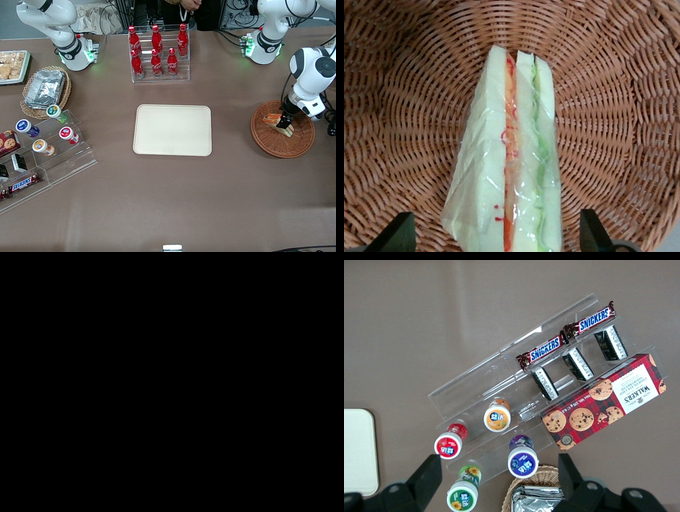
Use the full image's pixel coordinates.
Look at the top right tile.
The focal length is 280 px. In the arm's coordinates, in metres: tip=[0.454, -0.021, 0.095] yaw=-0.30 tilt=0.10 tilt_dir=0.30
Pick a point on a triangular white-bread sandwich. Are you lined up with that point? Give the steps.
Triangular white-bread sandwich: at (510, 172)
Where the gripper would land: (516, 209)
Gap right in the picture ≈ -0.003 m
Gap up in the picture ≈ 0.023 m
Picture right, in the arm's axes = (cos(yaw), sin(yaw)) = (cos(-0.30), sin(-0.30)) = (0.955, -0.296)
Picture up, in the arm's axes = (-sin(yaw), cos(yaw)) = (0.296, 0.955)
Move = gap right × picture right + gap up × picture up = -0.003 × (0.955, -0.296) + 0.023 × (0.296, 0.955) = (0.004, 0.023) m
Target = tip + move = (0.454, -0.021) + (0.004, 0.023) = (0.458, 0.002) m
Distance to move = √(0.004² + 0.023²) = 0.023 m
Lined up (within 0.02 m)? 0.023 ≥ 0.02, so no
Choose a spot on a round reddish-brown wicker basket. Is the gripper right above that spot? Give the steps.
Round reddish-brown wicker basket: at (631, 49)
Where the gripper would land: (516, 209)
Gap right in the picture ≈ 0.097 m
Gap up in the picture ≈ 0.099 m
Picture right, in the arm's axes = (cos(yaw), sin(yaw)) = (cos(-0.30), sin(-0.30)) = (0.955, -0.296)
Picture up, in the arm's axes = (-sin(yaw), cos(yaw)) = (0.296, 0.955)
Move = gap right × picture right + gap up × picture up = 0.097 × (0.955, -0.296) + 0.099 × (0.296, 0.955) = (0.122, 0.066) m
Target = tip + move = (0.454, -0.021) + (0.122, 0.066) = (0.576, 0.045) m
Distance to move = √(0.122² + 0.066²) = 0.139 m
Lined up (within 0.02 m)? 0.139 ≥ 0.02, so no
